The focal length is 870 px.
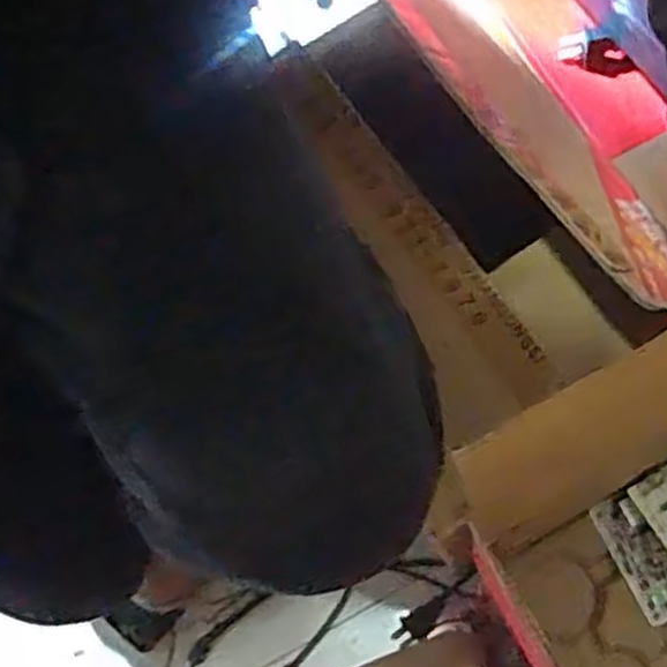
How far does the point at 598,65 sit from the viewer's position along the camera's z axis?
1.923 ft

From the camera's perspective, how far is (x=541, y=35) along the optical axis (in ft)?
1.965

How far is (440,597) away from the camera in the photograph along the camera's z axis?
2.450 feet

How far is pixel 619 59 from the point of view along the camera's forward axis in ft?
1.915

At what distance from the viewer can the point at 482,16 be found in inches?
23.43

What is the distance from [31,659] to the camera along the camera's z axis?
76.9 centimetres

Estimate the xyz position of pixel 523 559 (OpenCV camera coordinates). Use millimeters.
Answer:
(169, 198, 741)

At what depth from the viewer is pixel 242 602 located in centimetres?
78.9

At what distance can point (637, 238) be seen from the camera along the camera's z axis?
0.485m

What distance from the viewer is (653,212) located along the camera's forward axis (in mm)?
527
